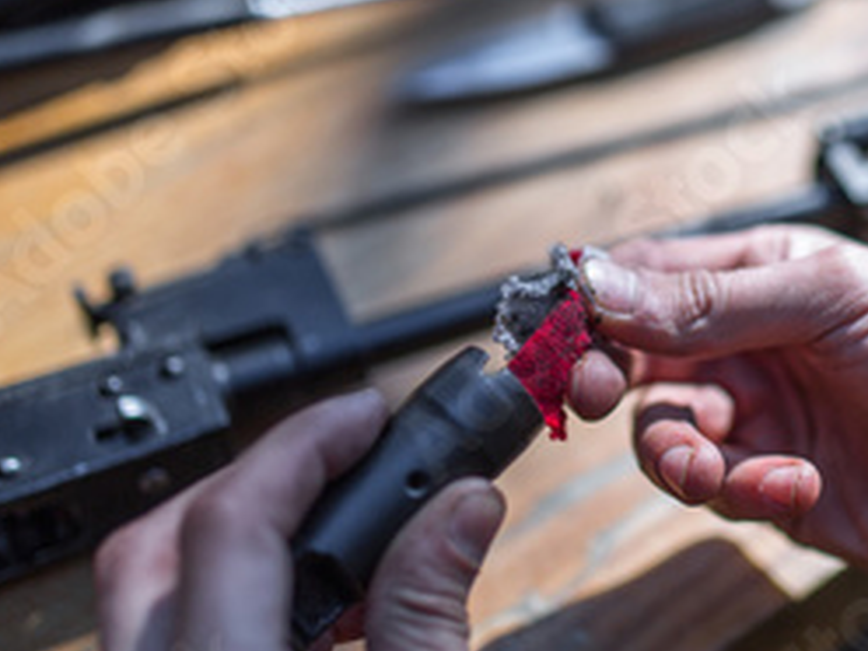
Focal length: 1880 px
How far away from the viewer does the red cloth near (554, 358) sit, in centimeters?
48.4
